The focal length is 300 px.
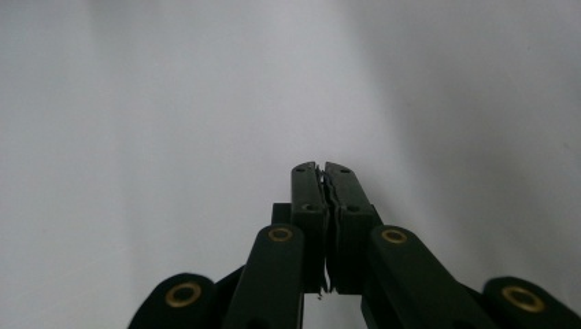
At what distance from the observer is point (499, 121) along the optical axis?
4.34 inches

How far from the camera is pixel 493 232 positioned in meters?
0.101

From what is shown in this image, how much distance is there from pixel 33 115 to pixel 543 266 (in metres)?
0.229

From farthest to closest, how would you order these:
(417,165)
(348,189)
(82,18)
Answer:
(82,18) → (417,165) → (348,189)

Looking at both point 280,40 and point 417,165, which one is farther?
point 280,40

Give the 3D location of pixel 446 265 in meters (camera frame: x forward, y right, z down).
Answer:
(0.101, 0.053, 0.035)

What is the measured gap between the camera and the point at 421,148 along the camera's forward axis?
4.44 inches

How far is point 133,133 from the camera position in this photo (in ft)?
0.454

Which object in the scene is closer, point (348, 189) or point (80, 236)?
point (348, 189)

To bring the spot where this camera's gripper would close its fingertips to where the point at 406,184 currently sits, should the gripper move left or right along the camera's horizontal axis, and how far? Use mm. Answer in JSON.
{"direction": "right", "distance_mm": 34}

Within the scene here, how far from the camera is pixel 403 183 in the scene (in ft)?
0.363

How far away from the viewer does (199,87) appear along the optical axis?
0.455 feet

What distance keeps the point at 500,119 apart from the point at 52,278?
0.192m

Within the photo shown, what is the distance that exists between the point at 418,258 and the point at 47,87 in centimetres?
19.1

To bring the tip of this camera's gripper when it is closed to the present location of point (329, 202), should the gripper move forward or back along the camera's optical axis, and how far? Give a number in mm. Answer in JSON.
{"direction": "back", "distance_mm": 26}

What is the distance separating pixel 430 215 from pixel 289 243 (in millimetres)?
64

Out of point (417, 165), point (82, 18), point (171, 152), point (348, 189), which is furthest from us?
point (82, 18)

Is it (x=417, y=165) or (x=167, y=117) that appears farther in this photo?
(x=167, y=117)

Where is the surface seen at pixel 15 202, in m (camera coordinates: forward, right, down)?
(0.140, -0.130, 0.018)

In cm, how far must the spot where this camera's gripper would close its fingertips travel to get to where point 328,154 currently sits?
1.4

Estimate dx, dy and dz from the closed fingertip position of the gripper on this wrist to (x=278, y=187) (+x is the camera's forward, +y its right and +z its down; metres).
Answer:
(0.004, -0.013, 0.002)

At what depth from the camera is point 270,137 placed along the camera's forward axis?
12.5cm

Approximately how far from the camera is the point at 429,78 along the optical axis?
0.119 meters

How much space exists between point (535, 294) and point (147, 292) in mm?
123

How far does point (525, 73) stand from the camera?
11.3 centimetres

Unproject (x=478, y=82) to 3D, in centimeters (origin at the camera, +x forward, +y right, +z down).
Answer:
(11.5, 7.4, -3.2)

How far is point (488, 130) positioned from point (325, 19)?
83 mm
